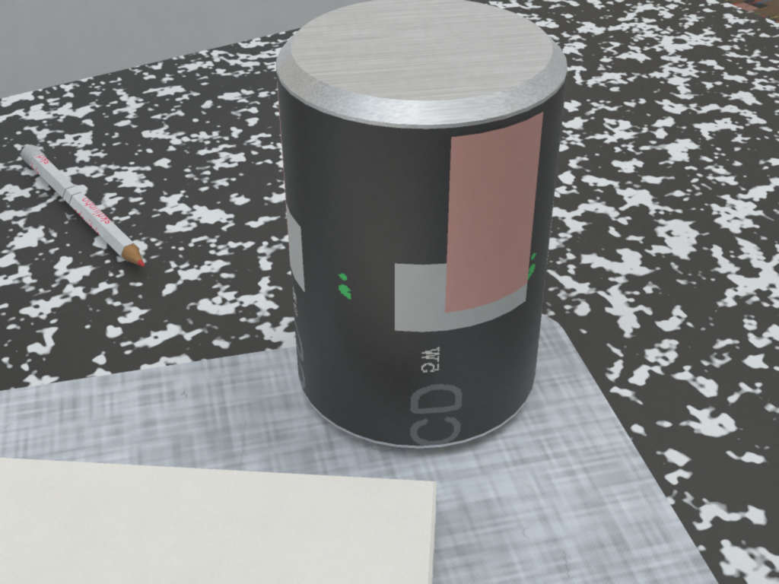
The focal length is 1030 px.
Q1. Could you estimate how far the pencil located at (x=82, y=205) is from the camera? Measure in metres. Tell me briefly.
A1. Estimated at 0.398 meters.

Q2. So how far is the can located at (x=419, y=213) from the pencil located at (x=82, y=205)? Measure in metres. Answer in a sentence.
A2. They're about 0.199 meters apart.

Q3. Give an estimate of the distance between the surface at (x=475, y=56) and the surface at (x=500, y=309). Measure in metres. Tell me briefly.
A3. Straight line: 0.066 meters.

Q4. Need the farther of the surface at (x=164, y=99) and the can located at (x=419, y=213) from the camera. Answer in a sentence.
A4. That would be the surface at (x=164, y=99).

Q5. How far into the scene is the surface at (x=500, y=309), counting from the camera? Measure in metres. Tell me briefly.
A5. About 0.272 meters from the camera.

